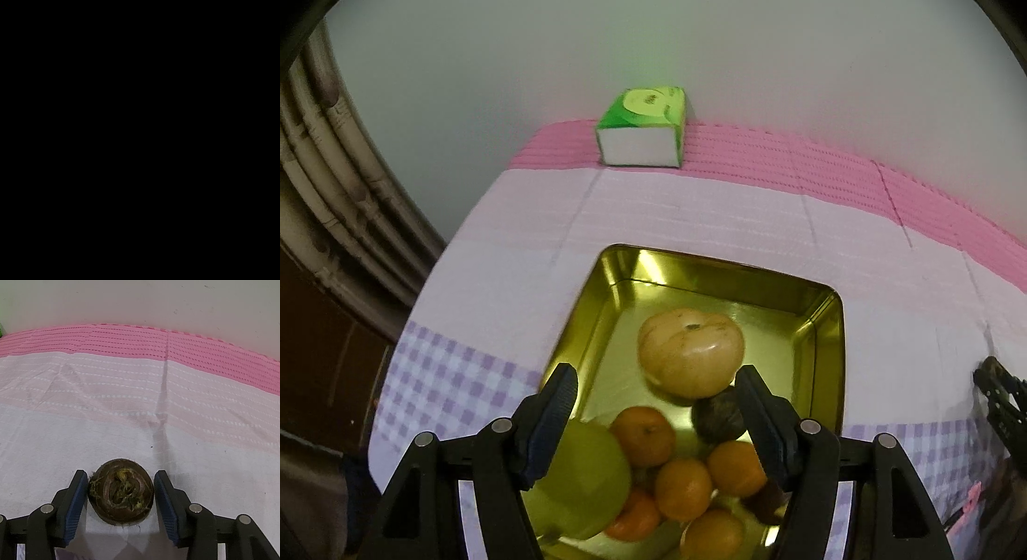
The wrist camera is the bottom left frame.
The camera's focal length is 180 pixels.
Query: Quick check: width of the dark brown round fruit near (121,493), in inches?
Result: 1.6
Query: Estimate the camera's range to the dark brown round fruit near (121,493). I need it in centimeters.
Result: 9.7
